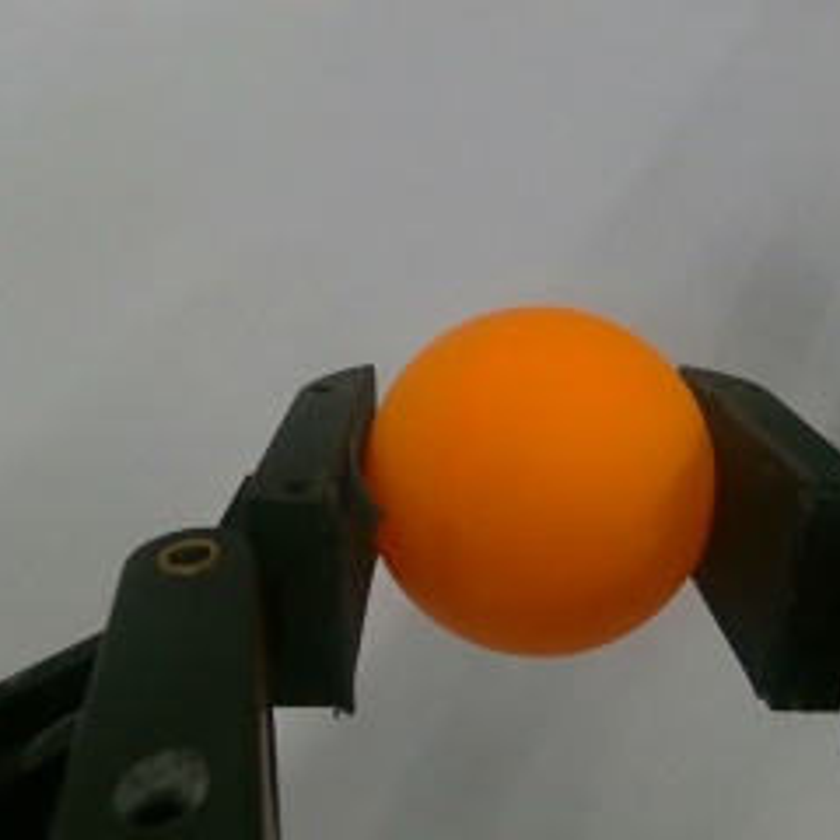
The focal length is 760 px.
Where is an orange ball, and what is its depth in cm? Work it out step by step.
Position in the image: (537, 449)
Edge pixels: (369, 481), (712, 481)
Size in pixels = 712 - 369 = 343 px
Real size ≈ 4.1 cm
Distance from the camera = focal length × real size / size in pixels = 760 × 4.1 / 343 = 9.1 cm
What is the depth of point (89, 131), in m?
0.205
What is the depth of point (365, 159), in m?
0.223
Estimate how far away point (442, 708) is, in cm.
16.9
